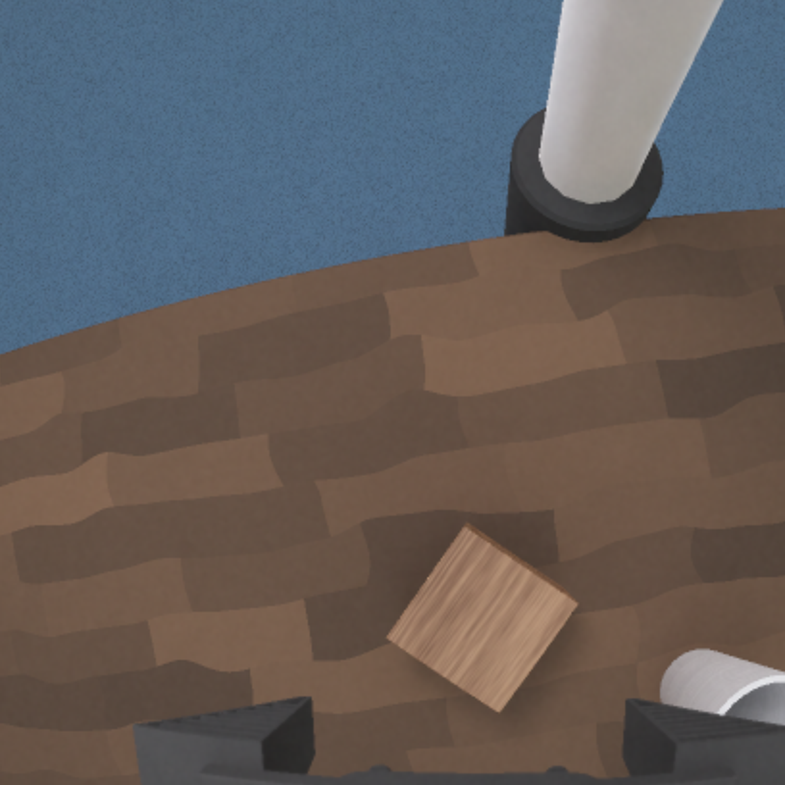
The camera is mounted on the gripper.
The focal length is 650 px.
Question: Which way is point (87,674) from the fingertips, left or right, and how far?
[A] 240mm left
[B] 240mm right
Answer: [A] 240mm left

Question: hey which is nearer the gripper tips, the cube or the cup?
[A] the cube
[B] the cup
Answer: [A] the cube

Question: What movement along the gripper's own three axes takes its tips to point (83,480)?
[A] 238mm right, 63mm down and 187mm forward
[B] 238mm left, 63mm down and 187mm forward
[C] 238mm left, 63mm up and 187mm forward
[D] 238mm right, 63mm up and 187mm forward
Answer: [C] 238mm left, 63mm up and 187mm forward

